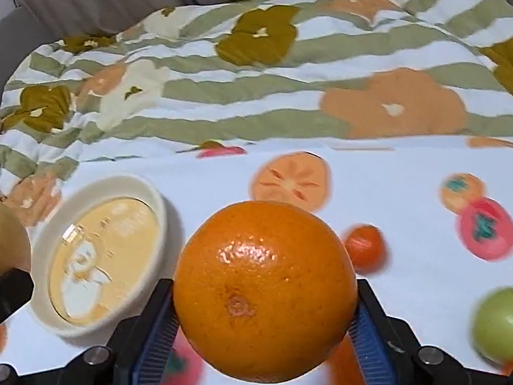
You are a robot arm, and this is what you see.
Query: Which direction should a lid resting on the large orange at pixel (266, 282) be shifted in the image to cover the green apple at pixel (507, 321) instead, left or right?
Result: right
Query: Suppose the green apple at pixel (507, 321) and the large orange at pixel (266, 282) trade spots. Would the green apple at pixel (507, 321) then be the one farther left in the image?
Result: yes
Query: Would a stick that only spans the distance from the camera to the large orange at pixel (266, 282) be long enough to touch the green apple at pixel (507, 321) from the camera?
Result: no
